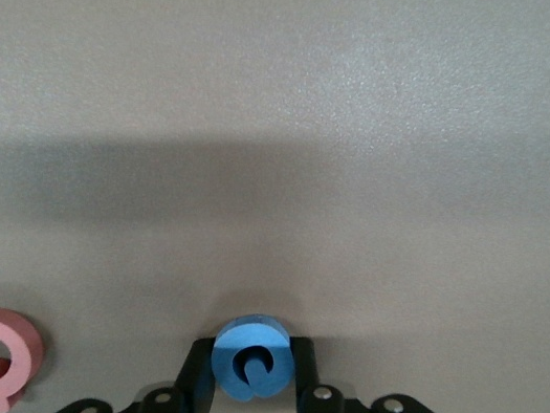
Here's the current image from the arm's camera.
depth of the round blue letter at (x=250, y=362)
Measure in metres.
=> 0.147m.
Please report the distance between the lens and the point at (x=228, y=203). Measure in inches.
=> 5.7in.
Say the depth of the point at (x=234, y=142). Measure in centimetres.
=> 14.2cm.
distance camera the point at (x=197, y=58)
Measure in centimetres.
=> 13.7cm.
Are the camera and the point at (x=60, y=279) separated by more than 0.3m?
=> No.
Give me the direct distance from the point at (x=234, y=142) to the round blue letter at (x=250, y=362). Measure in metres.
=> 0.079m.
